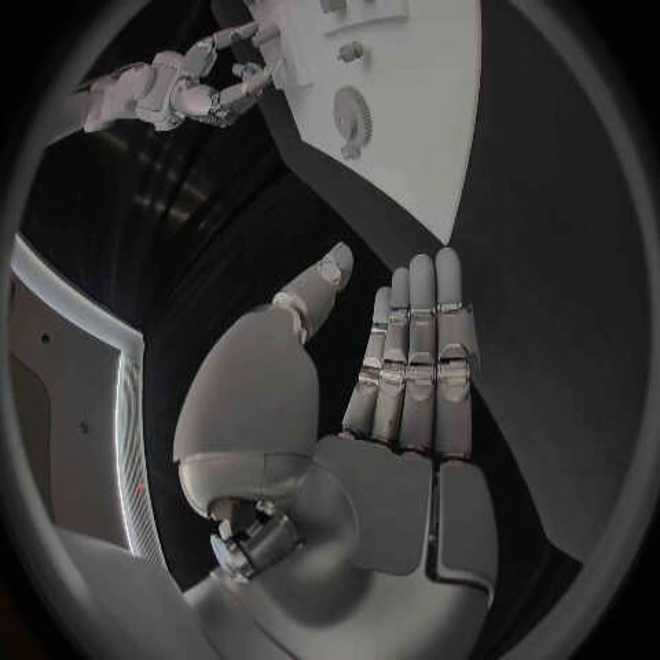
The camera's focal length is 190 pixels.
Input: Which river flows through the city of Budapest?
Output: The Danube
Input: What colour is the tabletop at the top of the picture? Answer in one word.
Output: White
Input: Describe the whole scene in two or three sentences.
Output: A round, dark-edged camera view looks along a grey robotic hand with its fingers and thumb extended. Another robotic hand reaches in at the upper left towards a pale surface holding a toothed wheel and some small grey parts. The floor around them is dark, and a bright strip runs along the edge of a panel on the left.
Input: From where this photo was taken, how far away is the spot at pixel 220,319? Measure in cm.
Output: 104
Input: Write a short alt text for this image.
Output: A wrist camera view of an open robotic hand, with a second robotic hand beside a table of small grey parts.
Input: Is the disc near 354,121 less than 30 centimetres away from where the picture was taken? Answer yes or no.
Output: Yes.
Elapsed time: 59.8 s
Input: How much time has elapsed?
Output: The elapsed time is 59.8 seconds.
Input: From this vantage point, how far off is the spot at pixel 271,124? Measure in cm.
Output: 40
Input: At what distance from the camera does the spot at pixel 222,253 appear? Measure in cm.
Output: 118
